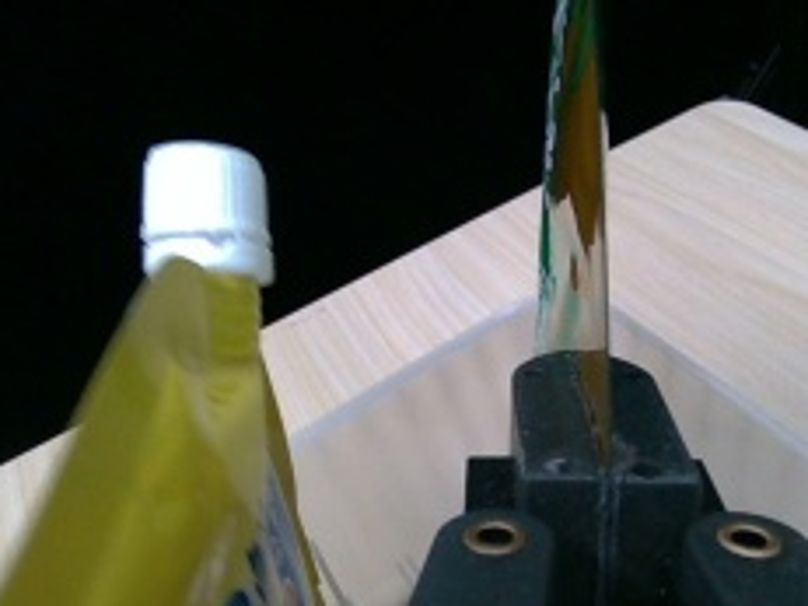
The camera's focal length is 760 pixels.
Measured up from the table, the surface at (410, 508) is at 4 cm.
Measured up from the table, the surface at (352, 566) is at 3 cm.
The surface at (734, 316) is 0 cm above the table.
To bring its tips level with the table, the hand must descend 17 cm.
